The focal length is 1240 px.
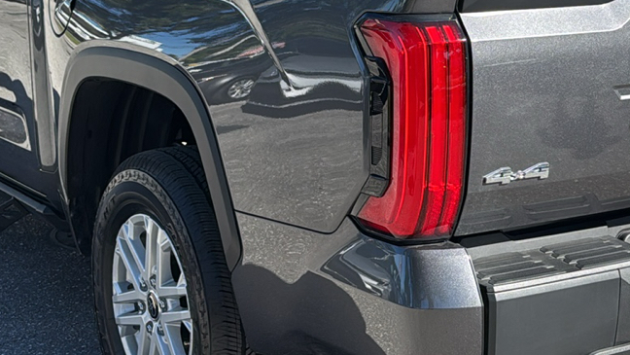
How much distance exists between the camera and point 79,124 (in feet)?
12.7

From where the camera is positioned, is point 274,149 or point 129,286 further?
point 129,286

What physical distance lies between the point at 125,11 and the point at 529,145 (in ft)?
4.40

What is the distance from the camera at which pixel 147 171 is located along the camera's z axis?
3.41 metres

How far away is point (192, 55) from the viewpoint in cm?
314

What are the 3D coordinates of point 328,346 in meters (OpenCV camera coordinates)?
(0.03, 0.39, 2.89)

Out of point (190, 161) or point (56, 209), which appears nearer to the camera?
point (190, 161)

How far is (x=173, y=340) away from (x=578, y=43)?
1502 millimetres

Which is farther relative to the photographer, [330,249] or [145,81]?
[145,81]

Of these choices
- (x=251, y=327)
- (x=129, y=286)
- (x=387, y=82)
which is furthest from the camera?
(x=129, y=286)

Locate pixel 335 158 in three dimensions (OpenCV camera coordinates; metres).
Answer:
(0.05, -0.04, 2.71)

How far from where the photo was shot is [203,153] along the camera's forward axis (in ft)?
10.3

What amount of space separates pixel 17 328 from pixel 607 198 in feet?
8.15

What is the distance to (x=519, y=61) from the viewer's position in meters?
2.56

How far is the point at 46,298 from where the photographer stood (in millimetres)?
4840

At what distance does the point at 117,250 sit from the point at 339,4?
4.41 ft

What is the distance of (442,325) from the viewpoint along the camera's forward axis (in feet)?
8.54

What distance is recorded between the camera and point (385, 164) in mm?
2581

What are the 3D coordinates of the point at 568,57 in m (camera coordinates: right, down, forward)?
(0.54, -0.26, 2.63)

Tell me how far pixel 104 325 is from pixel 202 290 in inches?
27.4

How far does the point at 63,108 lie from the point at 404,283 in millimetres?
1625

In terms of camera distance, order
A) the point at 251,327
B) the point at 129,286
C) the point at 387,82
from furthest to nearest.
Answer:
the point at 129,286, the point at 251,327, the point at 387,82

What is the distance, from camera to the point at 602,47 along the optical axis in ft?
8.75
